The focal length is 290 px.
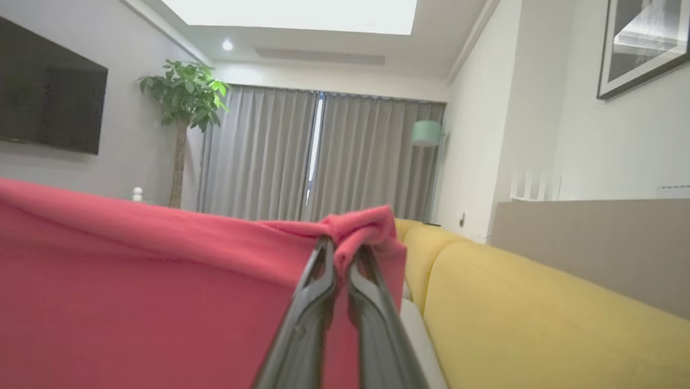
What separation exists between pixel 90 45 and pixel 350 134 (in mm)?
2495

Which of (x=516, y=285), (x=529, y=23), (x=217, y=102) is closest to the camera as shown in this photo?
(x=516, y=285)

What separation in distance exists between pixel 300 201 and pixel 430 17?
2.28 meters

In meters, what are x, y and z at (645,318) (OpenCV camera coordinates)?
(0.438, 0.178, 0.402)

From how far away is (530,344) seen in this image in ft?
1.58

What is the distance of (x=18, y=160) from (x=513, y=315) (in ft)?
9.31

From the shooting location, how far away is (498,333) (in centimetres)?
59.3

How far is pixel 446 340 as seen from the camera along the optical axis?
2.953 ft

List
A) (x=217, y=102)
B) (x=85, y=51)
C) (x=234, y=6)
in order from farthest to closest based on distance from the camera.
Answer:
1. (x=217, y=102)
2. (x=234, y=6)
3. (x=85, y=51)

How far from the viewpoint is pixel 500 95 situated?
68.42 inches

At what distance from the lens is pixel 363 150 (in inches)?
141.21

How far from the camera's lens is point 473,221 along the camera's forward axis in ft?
6.04

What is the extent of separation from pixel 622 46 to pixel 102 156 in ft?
11.13

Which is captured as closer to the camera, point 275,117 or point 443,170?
point 443,170

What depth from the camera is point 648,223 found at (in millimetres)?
631

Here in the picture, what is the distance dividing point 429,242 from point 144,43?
3.09 meters

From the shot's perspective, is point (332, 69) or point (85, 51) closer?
point (85, 51)

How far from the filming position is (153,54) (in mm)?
2871

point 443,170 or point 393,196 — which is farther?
point 393,196

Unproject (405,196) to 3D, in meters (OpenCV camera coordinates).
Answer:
(0.715, 0.025, 3.493)

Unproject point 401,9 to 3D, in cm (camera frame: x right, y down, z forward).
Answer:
(44.5, -146.4, 244.5)

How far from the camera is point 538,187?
1.49 metres

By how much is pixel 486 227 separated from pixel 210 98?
9.419 ft
